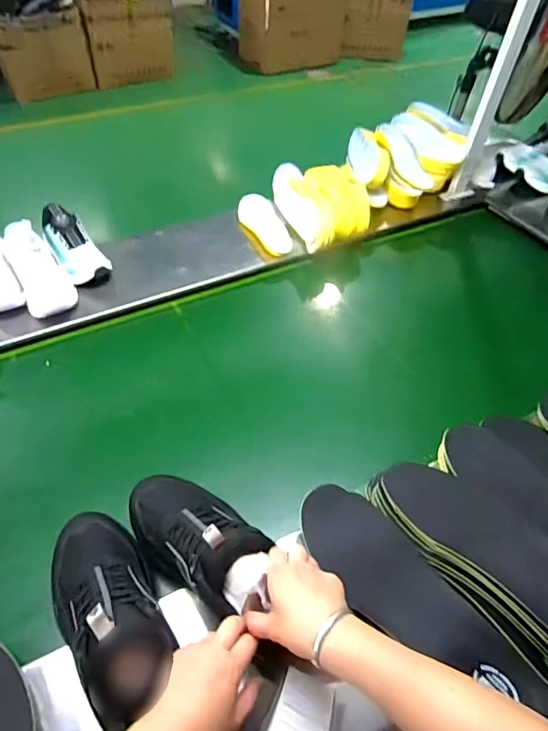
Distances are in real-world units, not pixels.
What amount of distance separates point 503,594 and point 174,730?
14.20 inches

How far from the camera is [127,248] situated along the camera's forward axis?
1016 mm

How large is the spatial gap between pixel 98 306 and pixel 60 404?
229 millimetres

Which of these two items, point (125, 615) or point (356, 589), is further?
point (356, 589)

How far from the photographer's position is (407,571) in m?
0.516

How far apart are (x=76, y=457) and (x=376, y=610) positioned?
1.831 feet

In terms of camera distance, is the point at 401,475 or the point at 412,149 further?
the point at 412,149

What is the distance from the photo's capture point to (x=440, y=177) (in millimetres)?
1252

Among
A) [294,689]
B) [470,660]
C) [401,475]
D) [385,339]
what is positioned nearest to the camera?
[294,689]

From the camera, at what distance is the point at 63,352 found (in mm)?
849

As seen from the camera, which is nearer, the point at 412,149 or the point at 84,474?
the point at 84,474

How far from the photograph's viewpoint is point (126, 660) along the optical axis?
38.5cm

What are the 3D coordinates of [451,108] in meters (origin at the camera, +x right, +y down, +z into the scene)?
(0.526, -0.763, 1.455)

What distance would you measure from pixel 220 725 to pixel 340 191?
3.268 ft

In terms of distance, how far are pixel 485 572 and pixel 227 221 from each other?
0.889 m

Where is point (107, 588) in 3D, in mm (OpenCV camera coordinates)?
(-175, 234, 447)

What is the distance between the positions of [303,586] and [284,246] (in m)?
0.807

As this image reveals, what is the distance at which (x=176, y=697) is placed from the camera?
34.8 cm

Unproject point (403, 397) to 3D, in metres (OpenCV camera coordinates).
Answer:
(0.256, 0.065, 0.912)

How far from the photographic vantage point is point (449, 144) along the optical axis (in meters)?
1.192

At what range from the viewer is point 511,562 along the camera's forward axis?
1.662ft

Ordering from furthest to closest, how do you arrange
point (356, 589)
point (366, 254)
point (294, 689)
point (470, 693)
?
point (366, 254) → point (356, 589) → point (294, 689) → point (470, 693)

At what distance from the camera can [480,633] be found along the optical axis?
45.5cm
